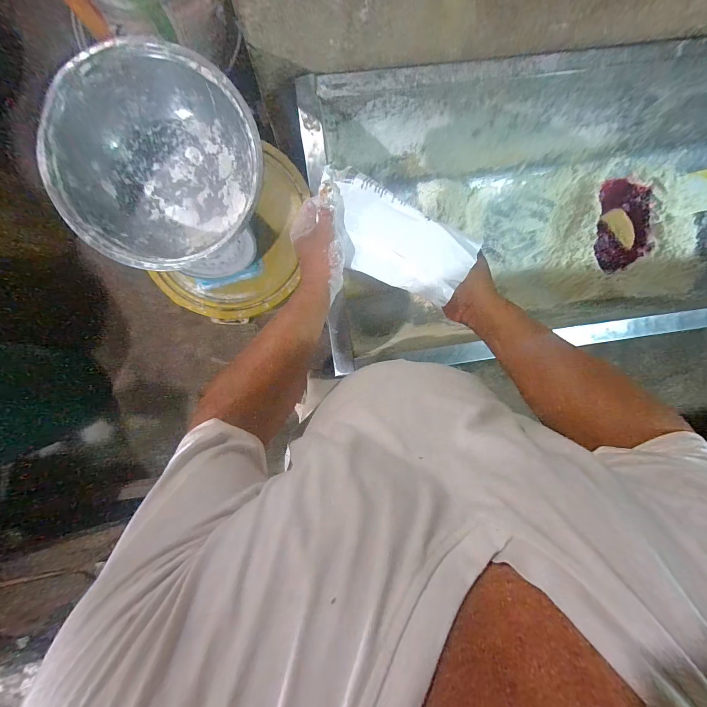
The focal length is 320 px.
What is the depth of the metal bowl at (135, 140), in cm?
49.8
